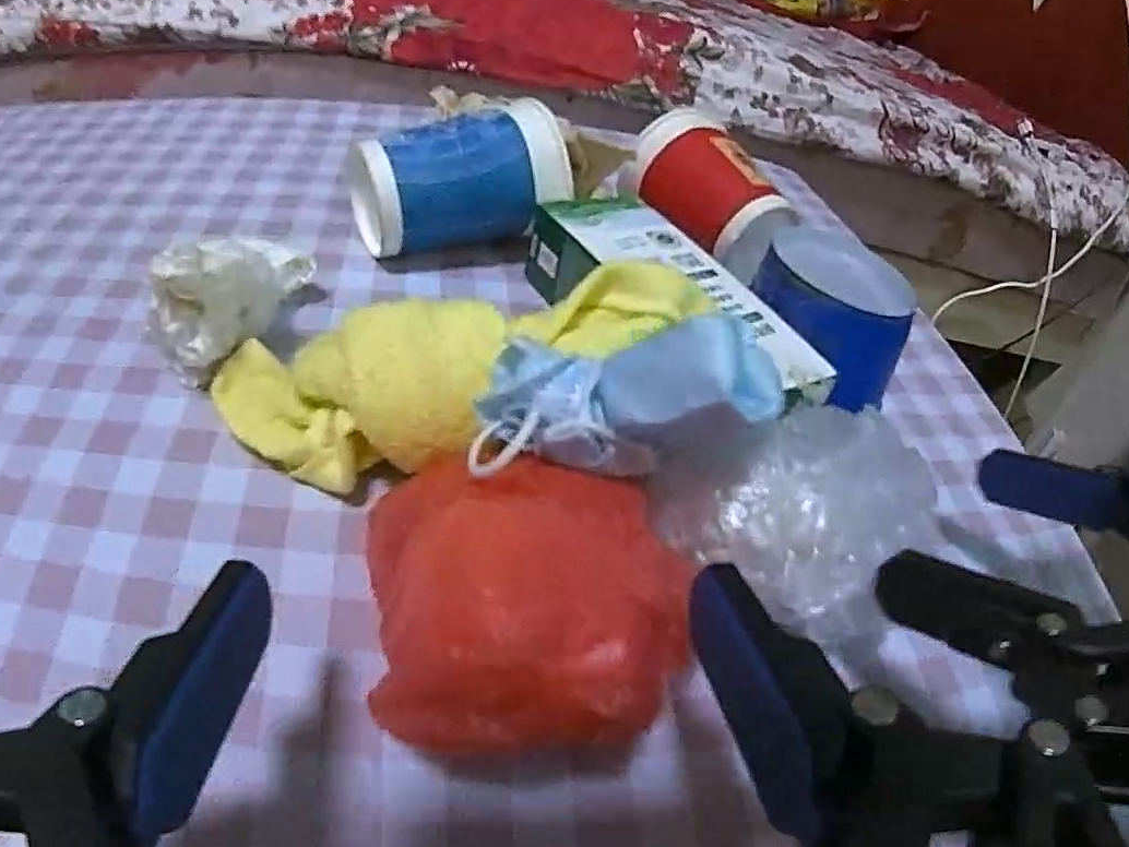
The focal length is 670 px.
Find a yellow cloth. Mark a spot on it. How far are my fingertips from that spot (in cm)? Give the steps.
Where the fingertips would meet: pixel (472, 570), depth ≈ 13.1 cm
Yellow cloth: pixel (393, 383), depth ≈ 17.5 cm
Ahead = object depth - fingertip depth = 17.5 - 13.1 = 4.4 cm
Right of the fingertips ≈ -2.1 cm
Down from the fingertips ≈ -3.8 cm
Total distance = √(ahead² + right² + down²) = √(4.4² + (-2.1)² + (-3.8)²) = 6.2 cm
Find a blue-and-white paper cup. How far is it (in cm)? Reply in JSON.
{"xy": [472, 176], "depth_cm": 27.0}
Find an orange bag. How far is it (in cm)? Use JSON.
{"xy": [533, 605], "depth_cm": 10.2}
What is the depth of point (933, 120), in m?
0.512
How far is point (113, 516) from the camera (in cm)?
17.6
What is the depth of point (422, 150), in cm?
26.6
